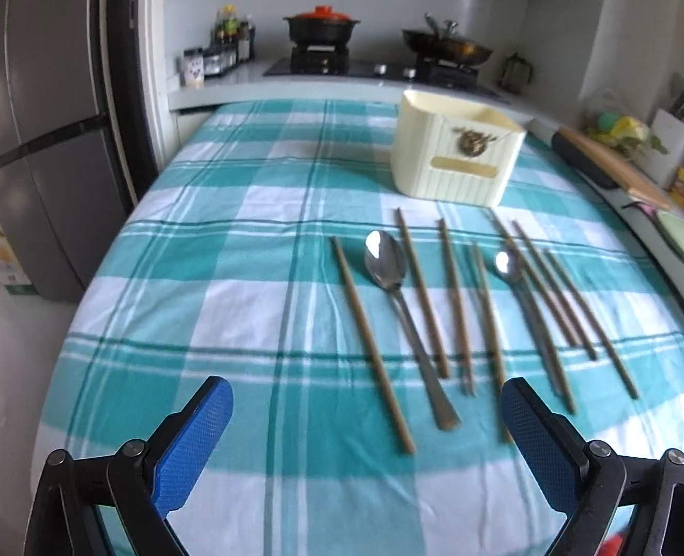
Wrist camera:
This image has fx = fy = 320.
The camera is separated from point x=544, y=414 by 7.5cm.
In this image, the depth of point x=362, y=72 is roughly 80.5cm.
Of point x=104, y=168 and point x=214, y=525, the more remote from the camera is point x=104, y=168.
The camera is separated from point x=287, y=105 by 68.9cm.
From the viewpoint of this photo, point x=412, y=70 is 77.5cm away.
